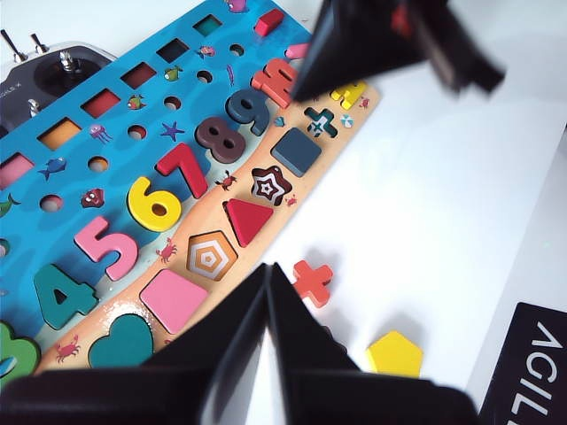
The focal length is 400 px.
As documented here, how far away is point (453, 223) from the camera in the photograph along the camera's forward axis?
353 mm

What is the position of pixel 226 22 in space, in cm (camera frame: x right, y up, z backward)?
(-6.1, 18.1, -38.3)

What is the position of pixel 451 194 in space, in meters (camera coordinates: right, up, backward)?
(0.146, 0.018, -0.367)

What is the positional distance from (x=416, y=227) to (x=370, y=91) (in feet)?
0.51

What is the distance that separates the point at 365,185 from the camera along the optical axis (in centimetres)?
35.8

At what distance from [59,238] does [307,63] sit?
7.95 inches

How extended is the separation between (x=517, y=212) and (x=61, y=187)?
37.7 cm

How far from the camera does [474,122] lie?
0.41 meters

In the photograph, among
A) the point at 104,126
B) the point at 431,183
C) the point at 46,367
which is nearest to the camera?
the point at 46,367

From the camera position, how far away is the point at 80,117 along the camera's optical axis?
302 millimetres

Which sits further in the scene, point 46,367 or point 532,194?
point 532,194

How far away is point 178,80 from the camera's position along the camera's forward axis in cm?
34.4

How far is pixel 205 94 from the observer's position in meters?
0.35

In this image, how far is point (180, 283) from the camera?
28.2 centimetres

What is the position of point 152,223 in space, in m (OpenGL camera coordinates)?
(-0.099, -0.007, -0.288)

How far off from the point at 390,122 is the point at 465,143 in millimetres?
77

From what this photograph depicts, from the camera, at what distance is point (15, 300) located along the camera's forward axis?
0.25 metres

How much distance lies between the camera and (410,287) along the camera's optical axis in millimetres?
318

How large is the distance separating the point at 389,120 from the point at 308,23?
16.4cm

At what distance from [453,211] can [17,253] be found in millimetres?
336

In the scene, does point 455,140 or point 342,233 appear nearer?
point 342,233

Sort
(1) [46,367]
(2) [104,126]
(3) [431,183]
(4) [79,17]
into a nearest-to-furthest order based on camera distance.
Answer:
(1) [46,367] → (2) [104,126] → (3) [431,183] → (4) [79,17]

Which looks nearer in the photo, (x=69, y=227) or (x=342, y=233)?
(x=69, y=227)
